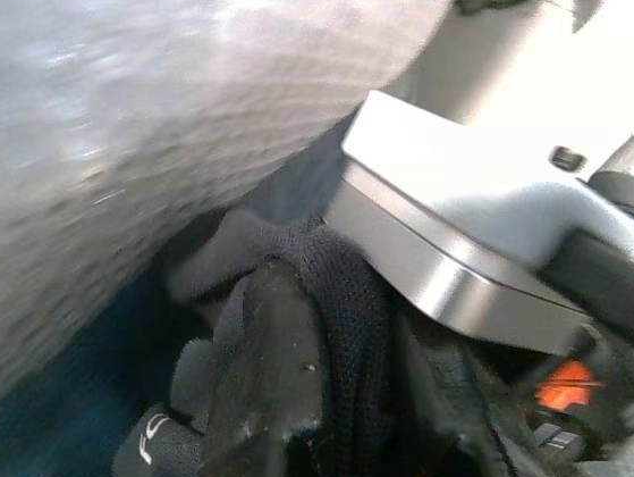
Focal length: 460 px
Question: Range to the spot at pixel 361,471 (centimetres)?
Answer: Around 6.5 cm

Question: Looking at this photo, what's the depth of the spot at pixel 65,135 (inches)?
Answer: Around 2.7 in

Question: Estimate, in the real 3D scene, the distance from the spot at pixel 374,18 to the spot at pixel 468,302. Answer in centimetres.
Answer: Around 10.2 cm

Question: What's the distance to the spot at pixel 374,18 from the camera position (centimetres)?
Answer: Around 13.6 cm

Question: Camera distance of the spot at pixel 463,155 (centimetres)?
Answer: Around 6.6 cm

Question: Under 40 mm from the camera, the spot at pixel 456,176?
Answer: No

